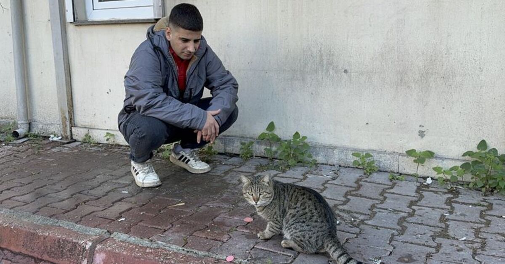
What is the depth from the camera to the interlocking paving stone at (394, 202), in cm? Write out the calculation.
Edges: (376, 205), (411, 210)
Physical span parallel to the image plane ≈ 27.3 cm
Span in pixels = √((411 - 376)² + (210 - 205)²) = 35 px
Focal length ≈ 480 px
Depth = focal length · physical span / span in pixels = 480 · 27.3 / 35 = 374.4 cm
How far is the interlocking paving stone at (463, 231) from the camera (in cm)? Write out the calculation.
Edges: (447, 222), (483, 226)
Physical span parallel to the image plane ≈ 24.3 cm
Span in pixels = √((483 - 447)² + (226 - 222)²) = 36 px
Depth = focal length · physical span / span in pixels = 480 · 24.3 / 36 = 324.0 cm
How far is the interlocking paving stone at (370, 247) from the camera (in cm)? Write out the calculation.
Edges: (345, 246), (392, 246)
Physical span parallel to the image plane ≈ 29.8 cm
Span in pixels = 392 - 345 = 47 px
Depth = focal length · physical span / span in pixels = 480 · 29.8 / 47 = 304.3 cm
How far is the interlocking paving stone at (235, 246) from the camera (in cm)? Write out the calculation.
Edges: (216, 252), (259, 240)
Physical span parallel to the image plane ≈ 28.1 cm
Span in pixels = √((259 - 216)² + (252 - 240)²) = 45 px
Depth = focal length · physical span / span in pixels = 480 · 28.1 / 45 = 299.7 cm
